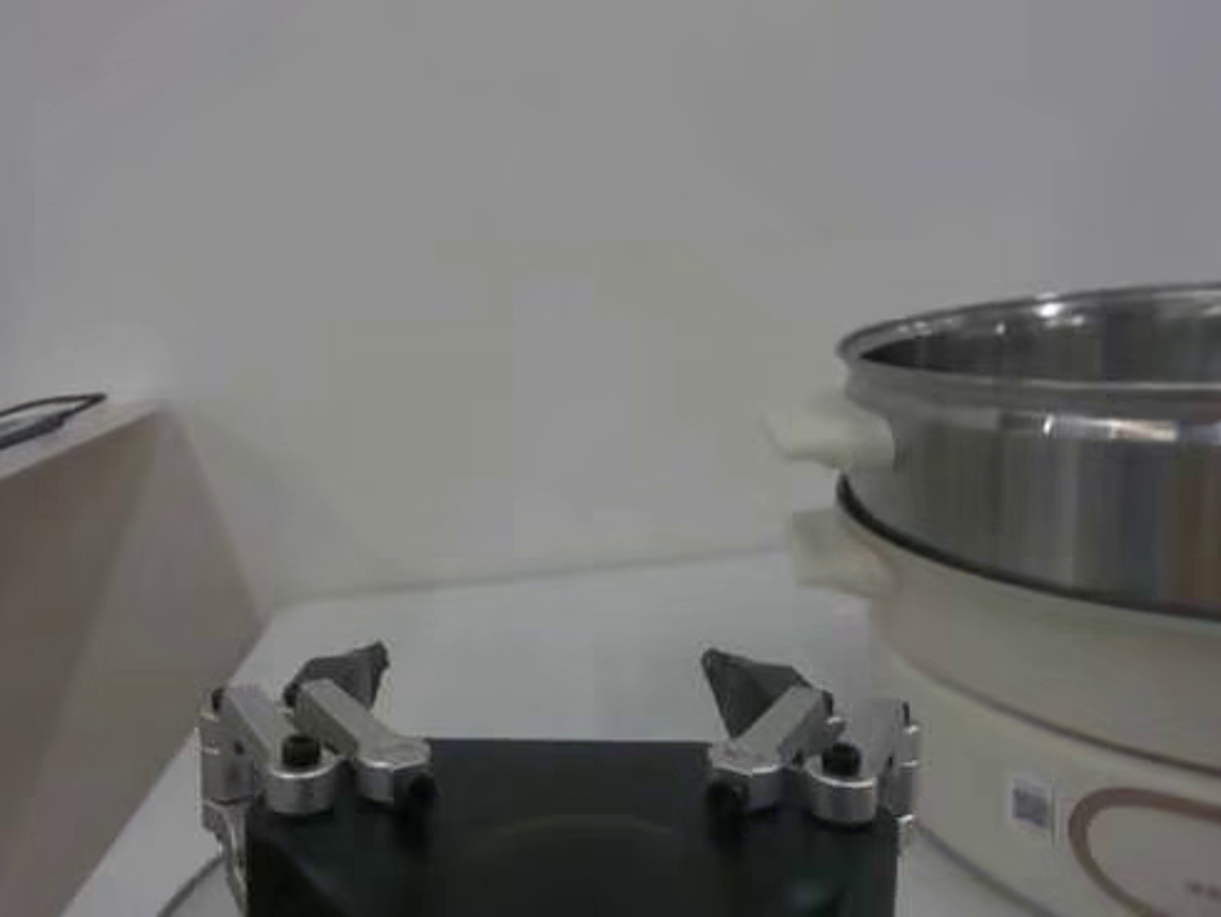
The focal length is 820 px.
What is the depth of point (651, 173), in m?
0.658
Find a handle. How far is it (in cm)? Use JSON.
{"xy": [831, 434], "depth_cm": 35.1}
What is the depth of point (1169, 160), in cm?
63.2
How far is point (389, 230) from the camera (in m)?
0.680
